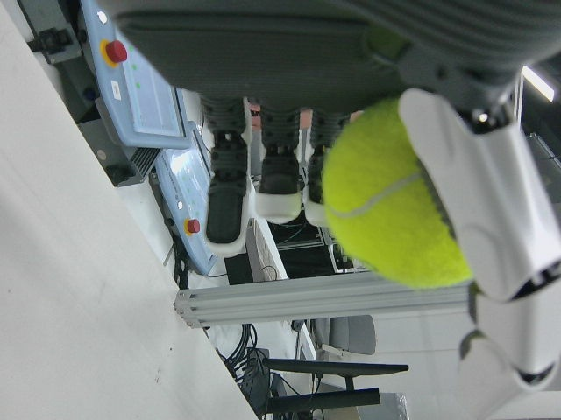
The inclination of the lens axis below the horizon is 16°.
